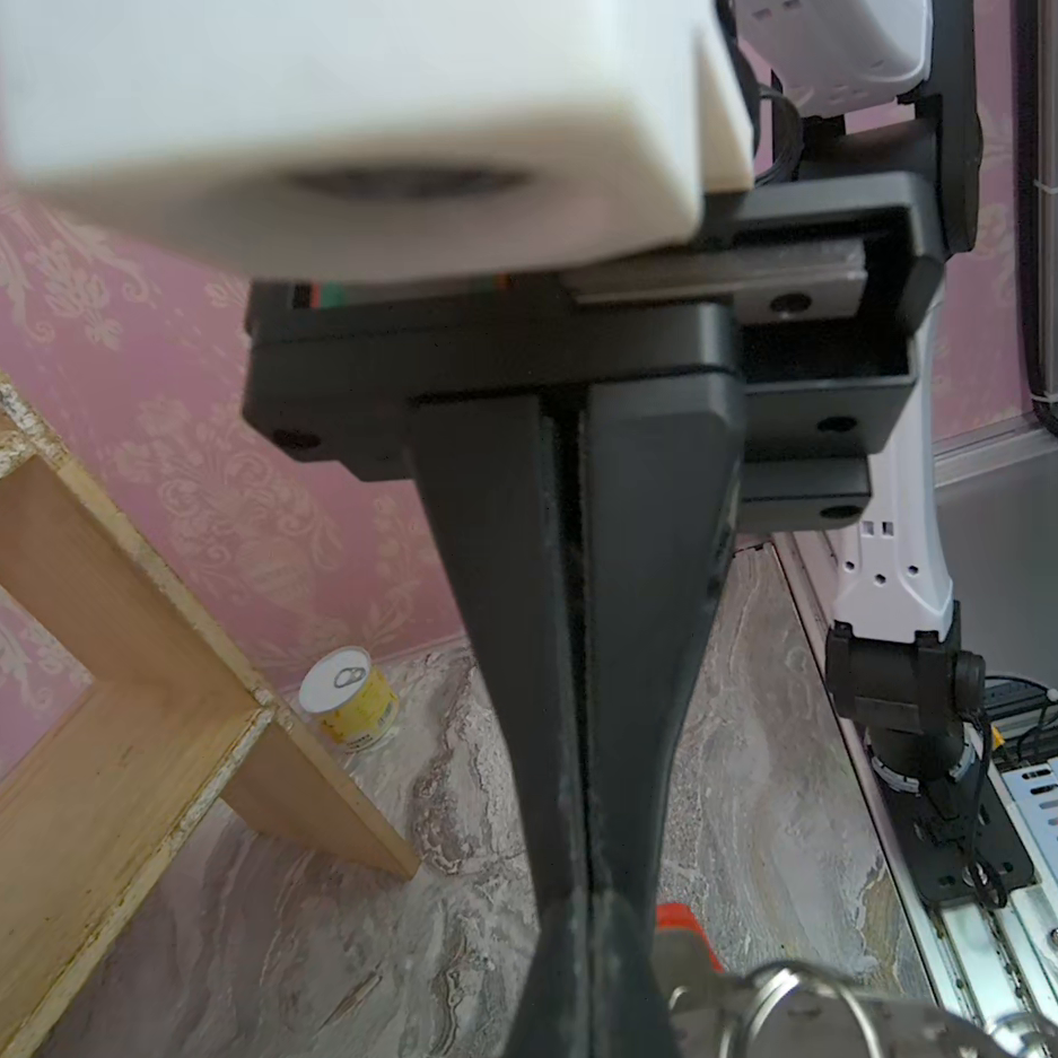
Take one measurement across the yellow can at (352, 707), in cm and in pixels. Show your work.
True span: about 9.5 cm
Opposite edges: (320, 660), (377, 743)
Span in the image = sqrt((377 - 320)^2 + (743 - 660)^2) = 101 px
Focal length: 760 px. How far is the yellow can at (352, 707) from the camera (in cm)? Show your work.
Depth = focal length * true span / span in the image = 760 * 9.5 / 101 = 71.5 cm
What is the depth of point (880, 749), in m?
0.518
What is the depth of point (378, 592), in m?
0.858
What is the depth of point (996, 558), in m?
0.651
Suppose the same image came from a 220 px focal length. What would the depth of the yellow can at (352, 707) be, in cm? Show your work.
Depth = focal length * true span / span in the image = 220 * 9.5 / 101 = 20.7 cm
